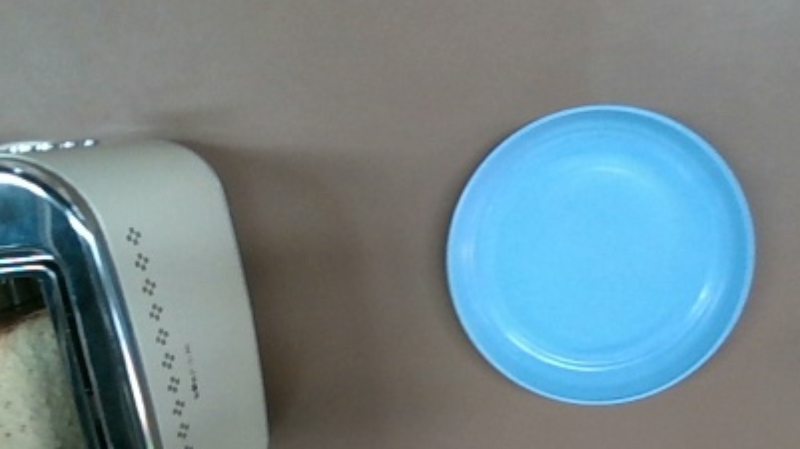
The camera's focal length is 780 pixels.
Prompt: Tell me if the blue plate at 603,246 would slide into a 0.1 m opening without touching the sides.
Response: No

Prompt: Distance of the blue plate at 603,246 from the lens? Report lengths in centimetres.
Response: About 51.8 cm

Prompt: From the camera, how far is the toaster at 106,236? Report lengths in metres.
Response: About 0.361 m

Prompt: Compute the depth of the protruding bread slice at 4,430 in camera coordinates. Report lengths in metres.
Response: About 0.364 m

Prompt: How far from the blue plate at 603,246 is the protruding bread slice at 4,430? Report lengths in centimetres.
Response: About 35.9 cm

